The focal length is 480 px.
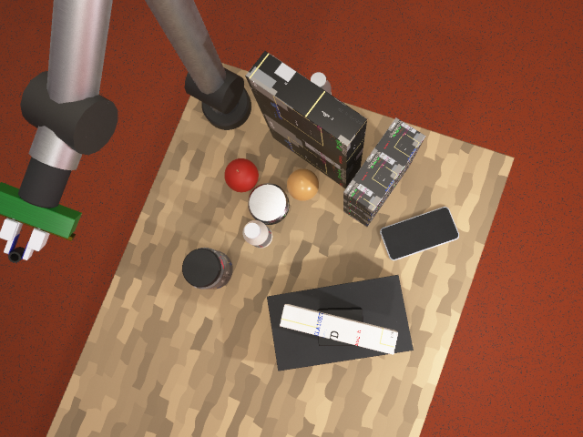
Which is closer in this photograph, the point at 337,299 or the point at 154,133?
the point at 337,299

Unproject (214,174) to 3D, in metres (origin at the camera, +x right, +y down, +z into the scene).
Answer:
(-0.169, -0.097, 1.049)

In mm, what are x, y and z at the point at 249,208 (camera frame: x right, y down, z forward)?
(-88, -20, 996)

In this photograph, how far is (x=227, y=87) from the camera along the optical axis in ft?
2.978

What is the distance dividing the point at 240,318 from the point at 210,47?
0.532 metres

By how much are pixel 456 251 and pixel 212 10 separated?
1.694 metres

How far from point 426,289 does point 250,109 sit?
53.3 centimetres

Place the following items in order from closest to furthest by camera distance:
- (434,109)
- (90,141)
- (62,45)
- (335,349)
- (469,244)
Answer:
(62,45)
(90,141)
(335,349)
(469,244)
(434,109)

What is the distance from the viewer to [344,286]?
0.921m

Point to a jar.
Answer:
(207, 269)

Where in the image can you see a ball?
(302,185)

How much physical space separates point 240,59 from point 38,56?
0.952m

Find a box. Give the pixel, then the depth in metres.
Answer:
(362, 294), 0.916 metres

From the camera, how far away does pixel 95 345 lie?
3.348 ft

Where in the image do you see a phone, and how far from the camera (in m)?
(419, 233), 0.976 m

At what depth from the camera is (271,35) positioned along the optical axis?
2.101m

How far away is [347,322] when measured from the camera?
0.782 metres

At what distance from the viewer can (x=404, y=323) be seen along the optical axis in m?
0.900

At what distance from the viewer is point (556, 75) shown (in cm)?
194.3

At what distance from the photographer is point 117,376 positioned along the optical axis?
1006 mm

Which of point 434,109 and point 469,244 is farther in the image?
point 434,109
